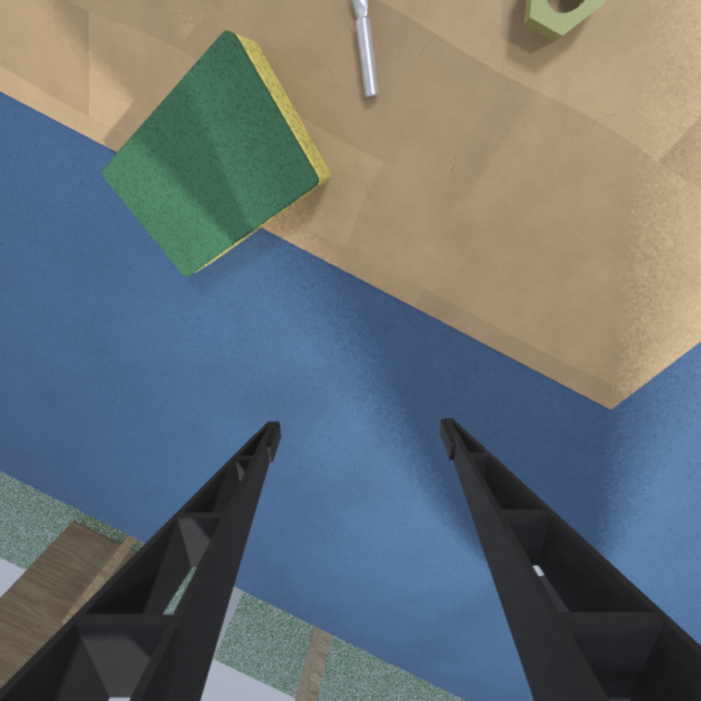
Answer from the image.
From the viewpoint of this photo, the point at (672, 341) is 20.3 centimeters away.
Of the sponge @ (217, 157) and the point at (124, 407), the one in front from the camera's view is the sponge @ (217, 157).
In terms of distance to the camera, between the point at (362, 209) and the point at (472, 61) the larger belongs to the point at (362, 209).
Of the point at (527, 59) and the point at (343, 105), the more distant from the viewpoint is the point at (343, 105).
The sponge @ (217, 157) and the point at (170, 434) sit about 29.4 centimeters from each other.
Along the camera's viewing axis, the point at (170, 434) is 37.3 centimeters out.
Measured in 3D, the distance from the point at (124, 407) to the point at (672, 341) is 45.4 centimeters.
